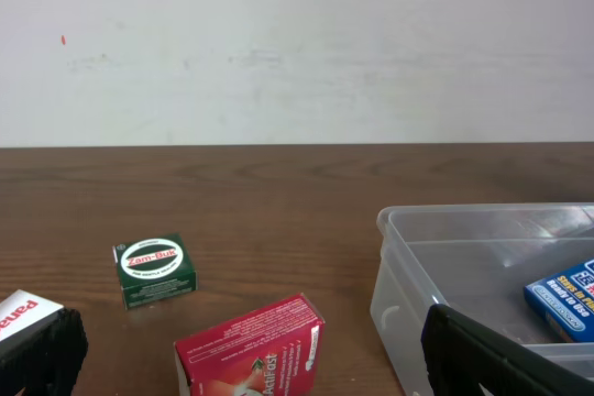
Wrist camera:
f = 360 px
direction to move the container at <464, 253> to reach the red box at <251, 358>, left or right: left
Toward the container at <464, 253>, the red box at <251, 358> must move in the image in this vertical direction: up.
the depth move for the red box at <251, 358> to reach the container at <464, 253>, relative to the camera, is farther
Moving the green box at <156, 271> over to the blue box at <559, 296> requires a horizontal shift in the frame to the right.
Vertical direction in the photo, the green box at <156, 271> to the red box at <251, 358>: down.
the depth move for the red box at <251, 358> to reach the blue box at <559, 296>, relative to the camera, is farther
